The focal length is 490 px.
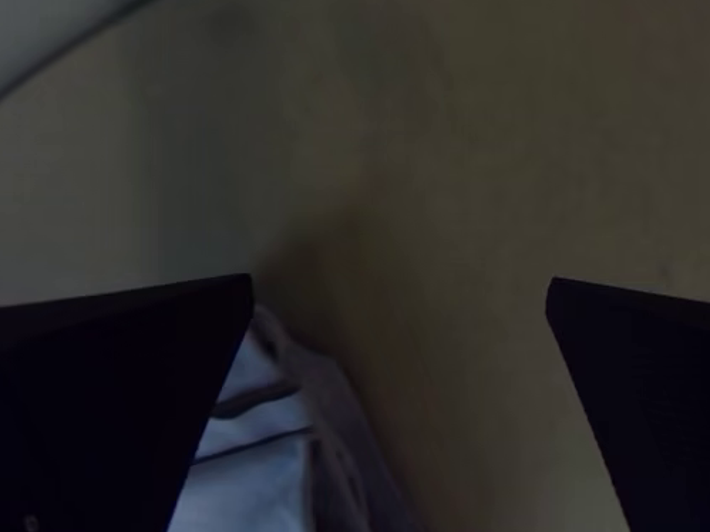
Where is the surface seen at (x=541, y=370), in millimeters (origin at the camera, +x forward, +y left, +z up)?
(217, -86, -52)

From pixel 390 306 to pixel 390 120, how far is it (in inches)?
3.48

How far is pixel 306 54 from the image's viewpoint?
23.1 cm

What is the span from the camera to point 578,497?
21.7 cm

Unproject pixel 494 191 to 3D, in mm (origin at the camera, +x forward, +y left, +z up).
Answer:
(216, -64, 33)

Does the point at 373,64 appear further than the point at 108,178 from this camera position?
No

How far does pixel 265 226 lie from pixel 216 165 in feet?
0.138

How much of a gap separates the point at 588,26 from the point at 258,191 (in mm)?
186

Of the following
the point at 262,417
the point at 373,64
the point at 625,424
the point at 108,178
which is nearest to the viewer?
the point at 625,424

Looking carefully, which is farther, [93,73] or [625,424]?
[93,73]

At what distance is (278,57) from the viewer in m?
0.235

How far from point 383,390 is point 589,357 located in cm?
15.3

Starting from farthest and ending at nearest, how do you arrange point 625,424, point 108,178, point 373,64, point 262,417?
point 108,178, point 373,64, point 262,417, point 625,424

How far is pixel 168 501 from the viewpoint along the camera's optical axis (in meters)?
0.081

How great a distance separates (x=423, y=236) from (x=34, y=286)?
0.841ft

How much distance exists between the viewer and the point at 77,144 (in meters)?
0.266

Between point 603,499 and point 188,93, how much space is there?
31.3 centimetres

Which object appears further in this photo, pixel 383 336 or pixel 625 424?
pixel 383 336

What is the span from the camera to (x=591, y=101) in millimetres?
203

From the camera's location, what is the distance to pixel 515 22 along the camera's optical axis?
208 millimetres

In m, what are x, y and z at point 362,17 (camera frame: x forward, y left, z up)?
(0.224, -0.002, 0.124)

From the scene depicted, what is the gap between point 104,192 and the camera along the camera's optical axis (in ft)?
0.860

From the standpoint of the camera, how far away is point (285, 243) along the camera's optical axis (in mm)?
239
